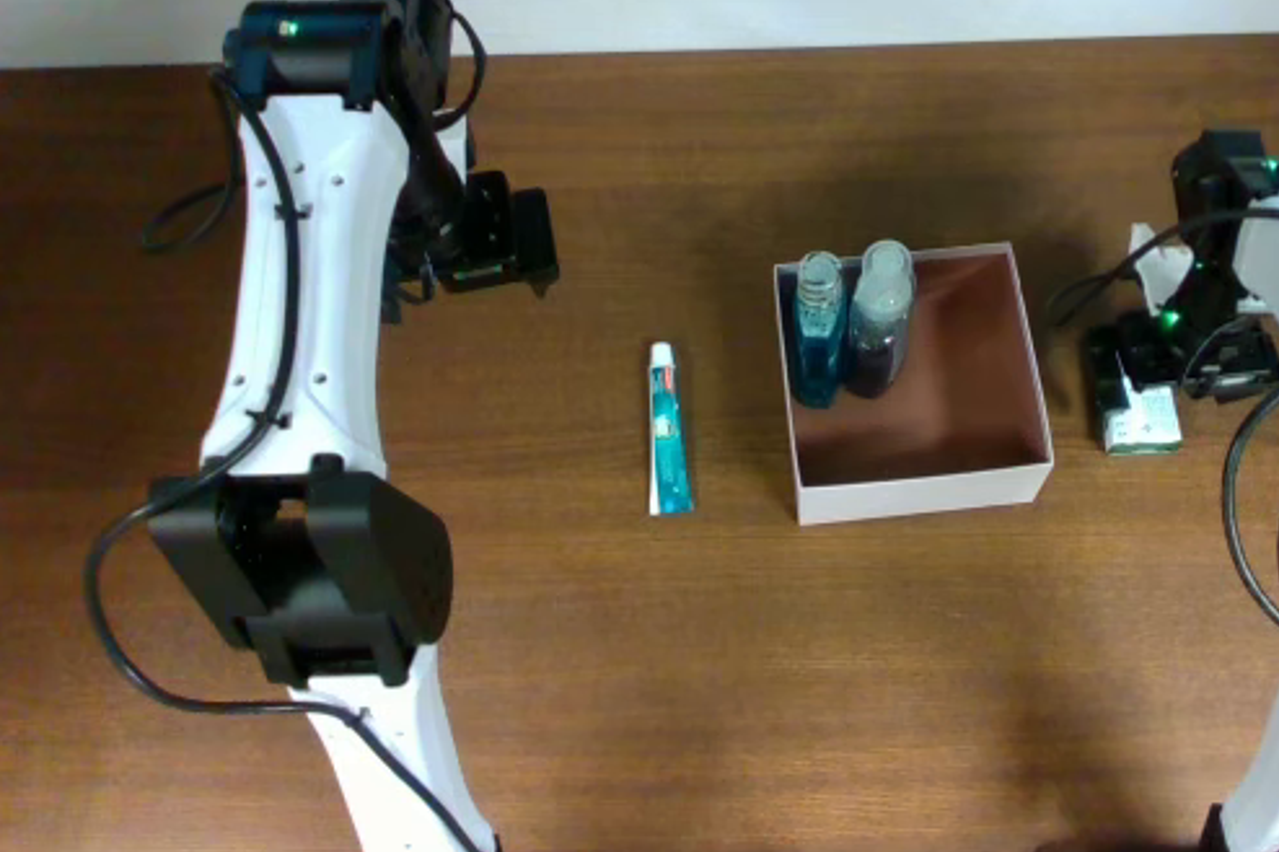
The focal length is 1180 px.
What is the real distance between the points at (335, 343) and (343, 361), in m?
0.008
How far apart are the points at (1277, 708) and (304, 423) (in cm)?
51.6
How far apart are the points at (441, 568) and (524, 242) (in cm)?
24.6
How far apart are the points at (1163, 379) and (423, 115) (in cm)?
53.3
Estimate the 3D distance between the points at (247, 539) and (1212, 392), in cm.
64.3
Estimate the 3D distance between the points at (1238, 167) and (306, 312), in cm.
52.5
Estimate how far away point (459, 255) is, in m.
0.71
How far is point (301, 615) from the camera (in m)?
0.53
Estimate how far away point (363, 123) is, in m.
0.54
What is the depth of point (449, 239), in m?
0.69
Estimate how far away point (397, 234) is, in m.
0.67
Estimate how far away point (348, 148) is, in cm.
53.0
